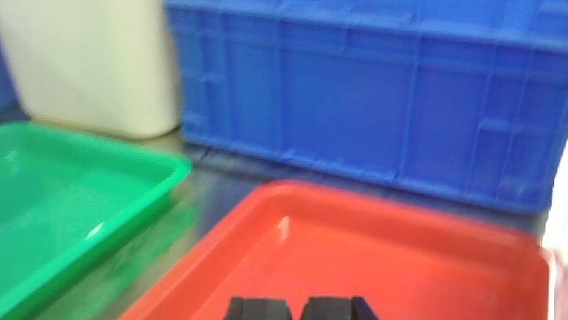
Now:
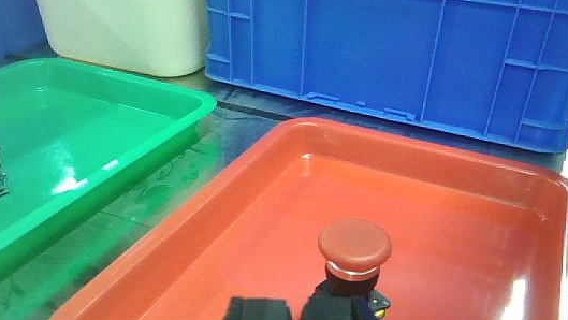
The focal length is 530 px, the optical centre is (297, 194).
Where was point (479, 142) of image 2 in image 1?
[459, 203]
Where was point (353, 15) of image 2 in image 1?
[328, 78]
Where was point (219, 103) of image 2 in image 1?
[195, 165]
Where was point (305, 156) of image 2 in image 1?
[283, 219]
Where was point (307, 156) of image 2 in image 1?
[286, 219]
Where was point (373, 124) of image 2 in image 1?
[351, 185]
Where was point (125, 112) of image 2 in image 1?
[97, 178]
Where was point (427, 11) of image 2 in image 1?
[400, 77]
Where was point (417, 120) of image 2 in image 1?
[395, 180]
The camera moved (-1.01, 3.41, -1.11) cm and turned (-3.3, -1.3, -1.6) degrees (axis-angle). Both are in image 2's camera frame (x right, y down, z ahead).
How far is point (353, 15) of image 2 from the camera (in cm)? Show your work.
In image 1: (328, 78)
Lens distortion: small
With the camera's turn undone = (328, 78) rotated by (3.3, 1.3, 1.6) degrees = (344, 46)
Parallax in y = 46 - 15 = 31 px
Pixels from centre = 46 - 194 = -148 px
Depth = (focal length * move down - pixels from centre * move ahead) / parallax = (530 * 3.41 - (-148) * (-1.11)) / 31 = (1807.3 - 164.28) / 31 = 1643.02 / 31 = 53.0 cm
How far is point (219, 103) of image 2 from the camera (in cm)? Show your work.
In image 1: (195, 165)
Lens distortion: small
With the camera's turn undone = (195, 165) rotated by (3.3, 1.3, 1.6) degrees = (208, 132)
Parallax in y = 132 - 103 = 29 px
Pixels from centre = 132 - 194 = -62 px
Depth = (focal length * move down - pixels from centre * move ahead) / parallax = (530 * 3.41 - (-62) * (-1.11)) / 29 = (1807.3 - 68.82) / 29 = 1738.48 / 29 = 59.9 cm
